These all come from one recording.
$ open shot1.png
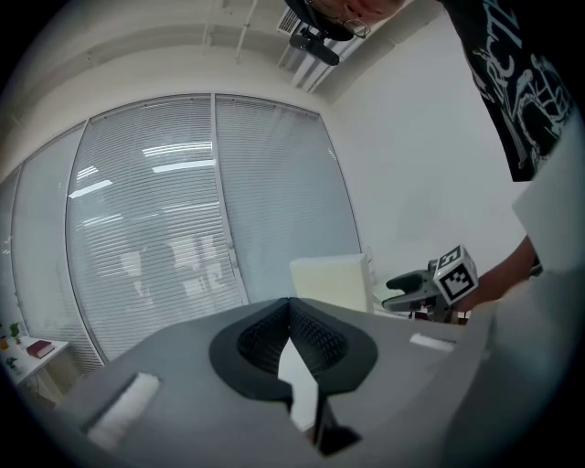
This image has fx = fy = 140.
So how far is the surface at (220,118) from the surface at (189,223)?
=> 0.774 m.
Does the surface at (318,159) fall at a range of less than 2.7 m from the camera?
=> Yes.
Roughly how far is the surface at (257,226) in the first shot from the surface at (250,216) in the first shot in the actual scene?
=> 0.070 m.
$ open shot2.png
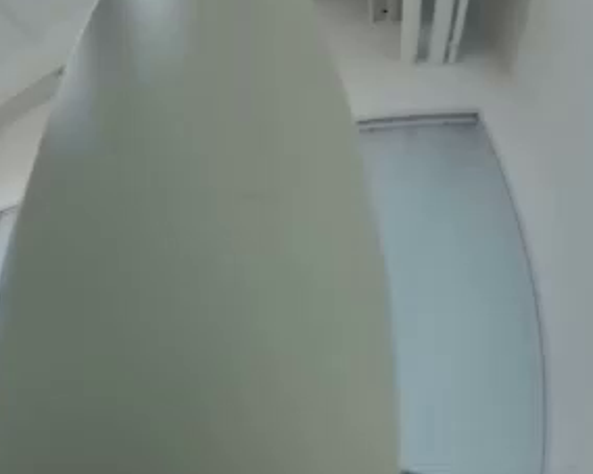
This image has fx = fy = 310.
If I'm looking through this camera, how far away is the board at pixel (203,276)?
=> 0.059 m.
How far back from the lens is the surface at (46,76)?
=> 2.003 m.
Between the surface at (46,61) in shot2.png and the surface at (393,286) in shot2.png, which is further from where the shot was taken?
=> The surface at (46,61) in shot2.png.
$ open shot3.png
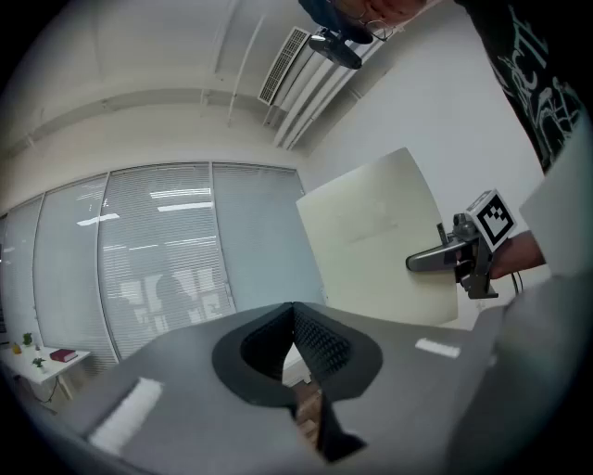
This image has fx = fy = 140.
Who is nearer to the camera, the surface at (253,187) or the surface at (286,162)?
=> The surface at (253,187).
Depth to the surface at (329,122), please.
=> 1.763 m.
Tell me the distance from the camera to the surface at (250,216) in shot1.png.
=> 0.785 m.
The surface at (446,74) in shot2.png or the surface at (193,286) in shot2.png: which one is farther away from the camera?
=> The surface at (446,74) in shot2.png.
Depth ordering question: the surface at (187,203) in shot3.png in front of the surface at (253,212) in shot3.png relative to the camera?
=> Yes.
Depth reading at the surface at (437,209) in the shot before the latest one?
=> 1.394 m.
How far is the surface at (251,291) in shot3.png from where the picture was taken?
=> 1.094 m.
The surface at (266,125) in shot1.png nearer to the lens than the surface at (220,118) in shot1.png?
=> No.
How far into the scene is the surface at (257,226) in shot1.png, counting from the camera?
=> 0.797 m.
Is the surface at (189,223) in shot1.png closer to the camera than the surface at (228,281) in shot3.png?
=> Yes.
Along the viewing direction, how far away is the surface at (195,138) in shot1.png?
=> 0.644 m.
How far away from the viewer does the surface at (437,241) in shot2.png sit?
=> 1.332 m.
